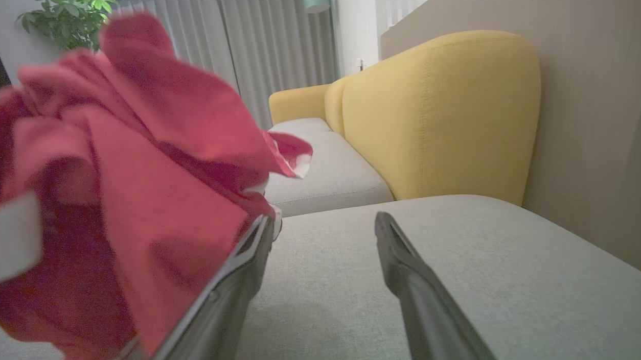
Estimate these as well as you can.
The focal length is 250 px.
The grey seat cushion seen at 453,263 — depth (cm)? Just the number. 29.0
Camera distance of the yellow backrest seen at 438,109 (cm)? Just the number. 56.0
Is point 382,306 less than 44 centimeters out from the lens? Yep
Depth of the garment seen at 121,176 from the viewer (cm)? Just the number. 11.5
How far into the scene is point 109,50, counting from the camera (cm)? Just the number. 12.7
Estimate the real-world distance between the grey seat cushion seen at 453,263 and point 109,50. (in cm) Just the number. 35.1
